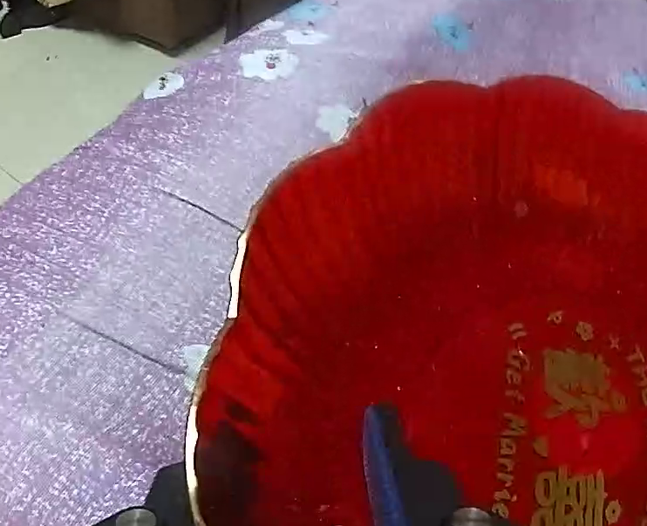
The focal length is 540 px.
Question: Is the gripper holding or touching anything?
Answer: It's not clear from this view.

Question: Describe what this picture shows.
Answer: A shiny scalloped dish with gold lettering and a narrow blue object in or above it sits on a pale purple cloth patterned with small white and blue shapes, with a bit of floor visible in the corner.

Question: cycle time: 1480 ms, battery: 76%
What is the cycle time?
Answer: 1480 ms

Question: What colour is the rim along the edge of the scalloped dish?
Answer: The rim is gold.

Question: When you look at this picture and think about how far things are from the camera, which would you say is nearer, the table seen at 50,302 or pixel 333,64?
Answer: the table seen at 50,302

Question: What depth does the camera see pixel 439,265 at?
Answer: 0.141 m

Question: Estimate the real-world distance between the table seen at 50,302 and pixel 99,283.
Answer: 0.015 m

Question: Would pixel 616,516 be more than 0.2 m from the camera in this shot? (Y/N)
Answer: N

